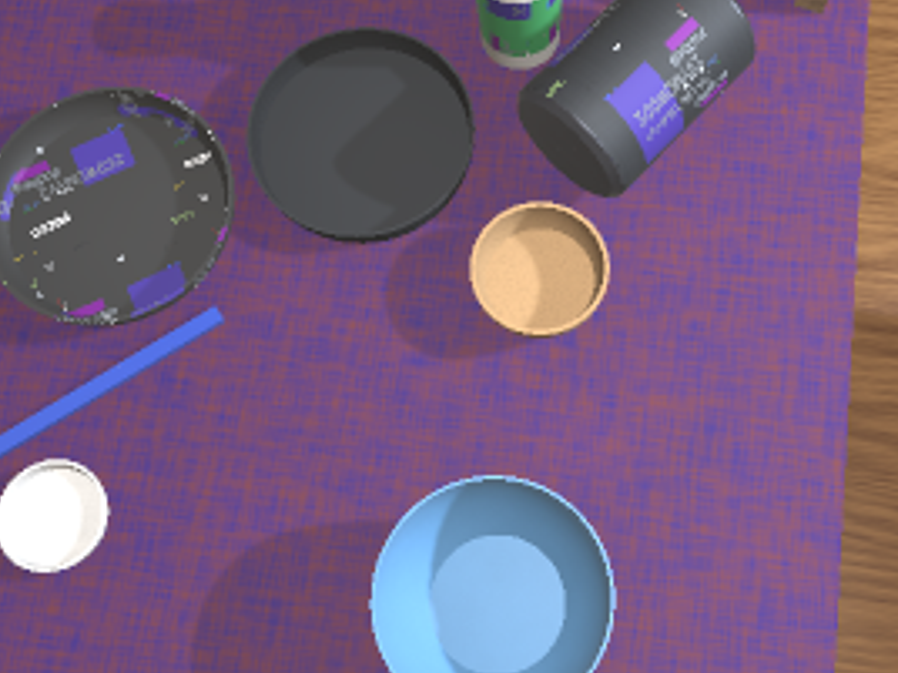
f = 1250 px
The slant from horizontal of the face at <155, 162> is 0°.
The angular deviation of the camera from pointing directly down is 16°.
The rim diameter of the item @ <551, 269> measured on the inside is 65 millimetres.
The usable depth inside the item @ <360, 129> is 16 millimetres.
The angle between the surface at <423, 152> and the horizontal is 0°.
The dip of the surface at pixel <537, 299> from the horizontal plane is 0°.
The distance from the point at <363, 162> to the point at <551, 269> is 119 millimetres.
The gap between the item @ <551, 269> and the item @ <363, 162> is 29 millimetres.
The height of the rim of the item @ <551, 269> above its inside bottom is 21 millimetres.
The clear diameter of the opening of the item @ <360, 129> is 118 millimetres.
